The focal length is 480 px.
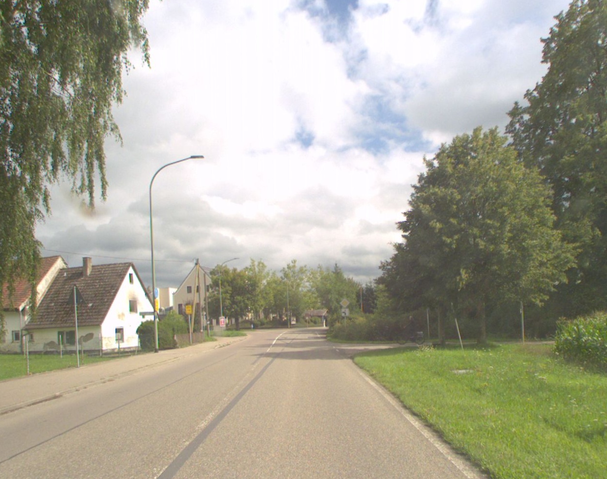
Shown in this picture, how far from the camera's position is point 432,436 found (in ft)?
19.5

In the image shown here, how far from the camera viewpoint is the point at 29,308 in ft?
48.0

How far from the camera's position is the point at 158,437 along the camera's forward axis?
20.4 ft

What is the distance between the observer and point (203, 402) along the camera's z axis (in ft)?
29.7

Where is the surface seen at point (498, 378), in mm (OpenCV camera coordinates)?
(4460, 3153, 10559)

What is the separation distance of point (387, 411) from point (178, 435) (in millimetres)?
3449

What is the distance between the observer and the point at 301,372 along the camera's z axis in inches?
568

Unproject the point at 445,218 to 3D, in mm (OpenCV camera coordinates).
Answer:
(6033, -773, 20807)

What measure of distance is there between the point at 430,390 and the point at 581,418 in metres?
3.29

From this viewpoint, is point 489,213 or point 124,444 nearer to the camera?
point 124,444

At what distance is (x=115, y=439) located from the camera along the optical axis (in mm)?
6158

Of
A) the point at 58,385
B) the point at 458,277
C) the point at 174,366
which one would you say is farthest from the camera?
the point at 458,277

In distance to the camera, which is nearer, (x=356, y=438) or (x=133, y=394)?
(x=356, y=438)

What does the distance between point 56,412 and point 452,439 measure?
23.0ft

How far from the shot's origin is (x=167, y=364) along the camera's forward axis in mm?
18518

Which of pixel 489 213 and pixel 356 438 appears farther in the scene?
pixel 489 213

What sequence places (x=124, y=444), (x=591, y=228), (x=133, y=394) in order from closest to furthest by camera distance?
(x=124, y=444)
(x=133, y=394)
(x=591, y=228)

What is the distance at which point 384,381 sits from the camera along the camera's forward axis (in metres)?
11.3

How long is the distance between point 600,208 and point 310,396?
2761 centimetres

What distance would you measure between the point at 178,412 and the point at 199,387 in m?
3.43

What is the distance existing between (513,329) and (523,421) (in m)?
26.4

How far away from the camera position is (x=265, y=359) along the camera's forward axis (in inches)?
804

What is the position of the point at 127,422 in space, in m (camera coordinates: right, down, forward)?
(-2.83, 2.90, 7.20)
